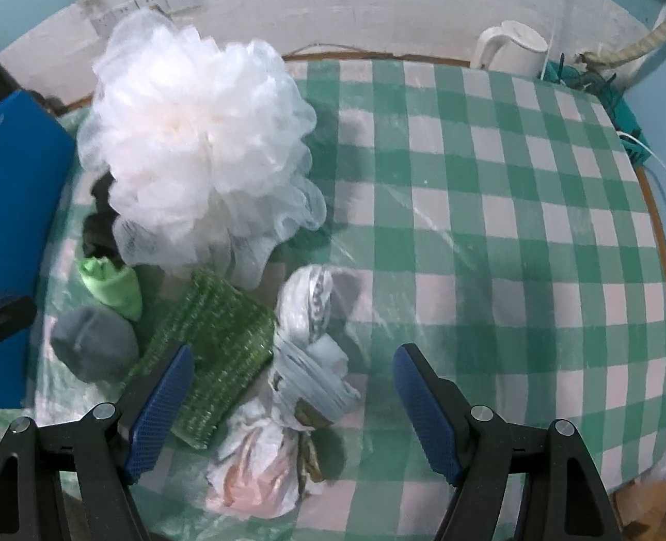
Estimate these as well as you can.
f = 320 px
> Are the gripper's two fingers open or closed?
The gripper's fingers are open, with a wide gap between them.
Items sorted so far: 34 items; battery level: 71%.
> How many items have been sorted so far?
34 items
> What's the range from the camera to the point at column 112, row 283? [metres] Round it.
0.17
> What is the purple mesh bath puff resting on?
It's white, not purple; on a tablecloth
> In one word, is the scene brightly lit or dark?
Bright
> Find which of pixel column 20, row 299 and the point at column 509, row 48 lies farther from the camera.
point at column 509, row 48
